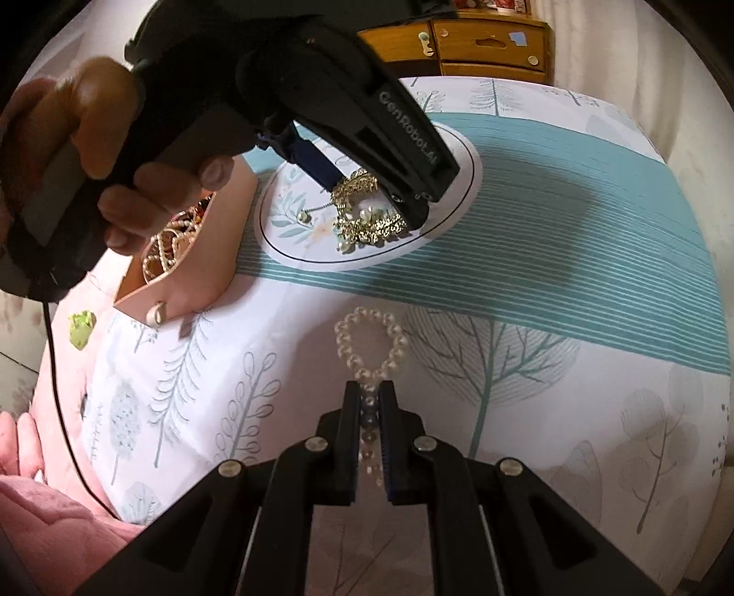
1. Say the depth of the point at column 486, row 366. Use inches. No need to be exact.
Approximately 5 in.
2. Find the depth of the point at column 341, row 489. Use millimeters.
Approximately 62 mm.
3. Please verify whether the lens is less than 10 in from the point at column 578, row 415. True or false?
True.
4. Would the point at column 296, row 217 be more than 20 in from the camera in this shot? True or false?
False.
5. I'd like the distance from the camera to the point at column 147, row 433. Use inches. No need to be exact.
Approximately 7 in.
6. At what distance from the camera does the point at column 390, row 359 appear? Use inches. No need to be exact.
Approximately 5 in.
